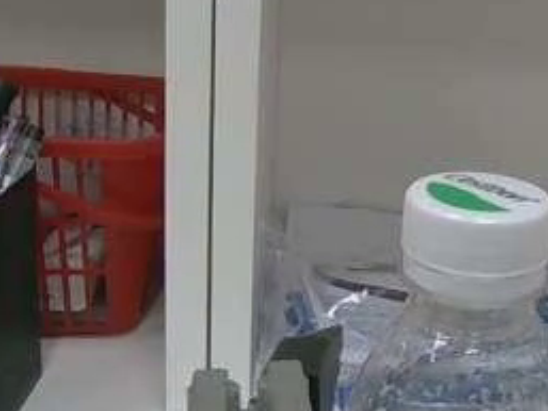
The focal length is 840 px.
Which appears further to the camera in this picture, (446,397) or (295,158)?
(295,158)

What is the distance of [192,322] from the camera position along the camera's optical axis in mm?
387

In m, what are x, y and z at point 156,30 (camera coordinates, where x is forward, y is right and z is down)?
(0.584, -0.078, -0.120)

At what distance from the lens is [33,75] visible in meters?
0.587

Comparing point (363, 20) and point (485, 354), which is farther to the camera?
point (363, 20)

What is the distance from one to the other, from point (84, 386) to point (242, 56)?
0.189 m

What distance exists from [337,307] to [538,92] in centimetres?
27.1

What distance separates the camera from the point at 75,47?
0.591m

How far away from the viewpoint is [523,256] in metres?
0.163

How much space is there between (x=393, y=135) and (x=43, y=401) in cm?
30.0

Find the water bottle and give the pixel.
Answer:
(474, 288)

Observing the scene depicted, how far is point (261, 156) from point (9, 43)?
0.276 metres

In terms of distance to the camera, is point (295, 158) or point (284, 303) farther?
point (295, 158)

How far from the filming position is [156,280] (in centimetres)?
50.0

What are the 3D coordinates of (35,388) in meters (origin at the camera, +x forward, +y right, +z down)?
(0.429, -0.112, 0.088)

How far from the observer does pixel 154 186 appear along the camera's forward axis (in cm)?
44.5

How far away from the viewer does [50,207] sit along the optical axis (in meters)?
0.431

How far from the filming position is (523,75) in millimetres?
579
